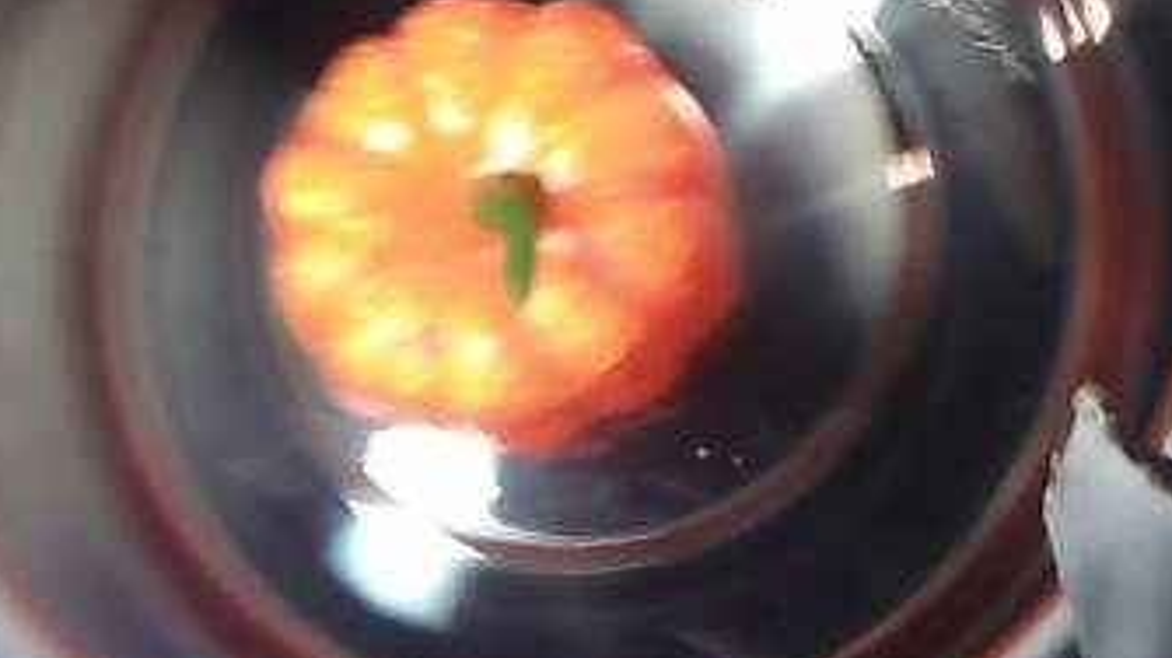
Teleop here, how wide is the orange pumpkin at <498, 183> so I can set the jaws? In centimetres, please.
7.4 cm
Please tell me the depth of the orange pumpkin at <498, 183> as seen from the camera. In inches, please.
9.6 in
